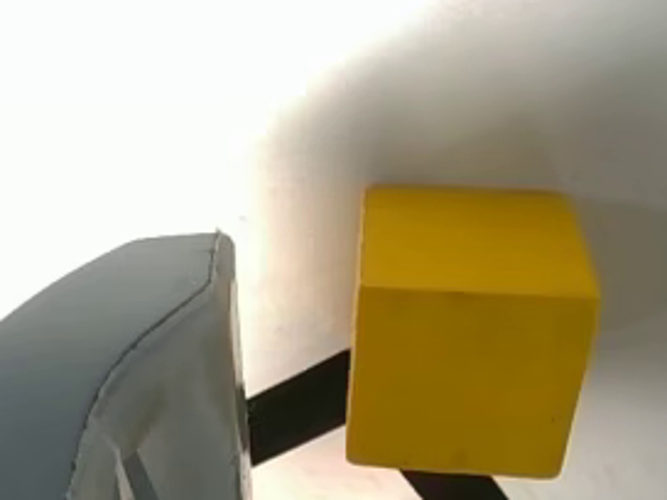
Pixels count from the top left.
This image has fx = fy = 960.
- nearer of the spot at pixel (167,224) and the spot at pixel (462,425): The spot at pixel (462,425)
- the spot at pixel (324,40) depth value: 0.184m
- depth reading for the spot at pixel (420,268): 0.169m
- d(the spot at pixel (324,40), the spot at pixel (462,425)): 0.076m
- further back: the spot at pixel (479,359) or the spot at pixel (138,202): The spot at pixel (138,202)
- the spot at pixel (329,72) distance to camera: 0.186m
